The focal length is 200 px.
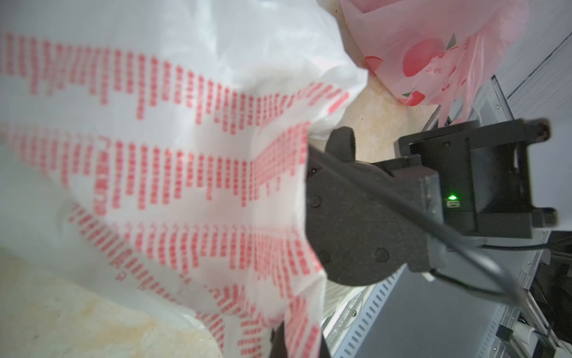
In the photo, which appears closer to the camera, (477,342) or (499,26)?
(499,26)

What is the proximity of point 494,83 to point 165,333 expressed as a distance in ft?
2.615

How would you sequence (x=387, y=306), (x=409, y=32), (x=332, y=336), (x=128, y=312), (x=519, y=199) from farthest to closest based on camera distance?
(x=387, y=306)
(x=332, y=336)
(x=409, y=32)
(x=128, y=312)
(x=519, y=199)

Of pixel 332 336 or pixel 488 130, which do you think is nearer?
pixel 488 130

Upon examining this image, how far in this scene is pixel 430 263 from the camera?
0.267 ft

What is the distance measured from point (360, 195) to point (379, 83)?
34.4cm

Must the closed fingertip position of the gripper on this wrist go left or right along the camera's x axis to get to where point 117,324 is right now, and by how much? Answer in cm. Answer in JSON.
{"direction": "left", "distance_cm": 18.6}

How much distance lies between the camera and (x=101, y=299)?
0.206 metres

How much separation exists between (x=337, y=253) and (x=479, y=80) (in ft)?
1.194

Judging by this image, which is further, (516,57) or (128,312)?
(516,57)

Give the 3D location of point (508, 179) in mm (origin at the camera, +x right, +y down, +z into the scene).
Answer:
(124, -5, 115)

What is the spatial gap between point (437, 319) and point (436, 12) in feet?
1.648

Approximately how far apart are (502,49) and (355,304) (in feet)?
1.321

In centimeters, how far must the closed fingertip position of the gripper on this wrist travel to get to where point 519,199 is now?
13.8

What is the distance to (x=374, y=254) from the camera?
0.089m

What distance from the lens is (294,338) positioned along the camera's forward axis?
0.067 metres

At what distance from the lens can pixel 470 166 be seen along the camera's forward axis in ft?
0.398

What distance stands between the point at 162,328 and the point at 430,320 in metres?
0.478

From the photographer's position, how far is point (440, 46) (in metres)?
0.255

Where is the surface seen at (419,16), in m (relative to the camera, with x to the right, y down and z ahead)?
(0.155, -0.196, 0.244)

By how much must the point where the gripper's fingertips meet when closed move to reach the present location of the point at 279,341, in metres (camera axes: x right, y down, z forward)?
(-0.004, -0.003, -0.029)

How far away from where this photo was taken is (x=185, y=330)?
23.7 cm

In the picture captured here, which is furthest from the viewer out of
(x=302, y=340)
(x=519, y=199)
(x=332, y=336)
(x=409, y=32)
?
(x=332, y=336)

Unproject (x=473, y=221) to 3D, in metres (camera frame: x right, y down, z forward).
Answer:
(0.115, 0.020, 0.127)

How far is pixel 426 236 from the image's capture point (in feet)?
0.263

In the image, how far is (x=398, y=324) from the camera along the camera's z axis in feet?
1.228

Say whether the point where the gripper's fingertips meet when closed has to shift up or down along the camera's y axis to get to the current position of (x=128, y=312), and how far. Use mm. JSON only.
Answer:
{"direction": "down", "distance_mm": 75}
